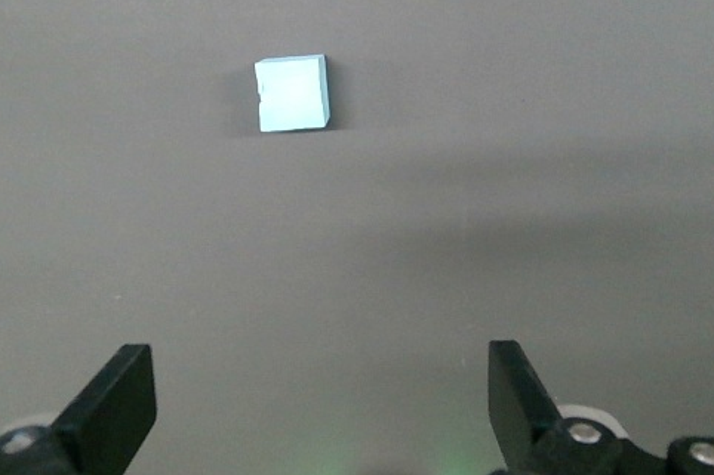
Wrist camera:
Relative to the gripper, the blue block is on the left.
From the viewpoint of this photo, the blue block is 52.6 cm away.
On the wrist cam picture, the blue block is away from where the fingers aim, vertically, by 10.4 cm up.
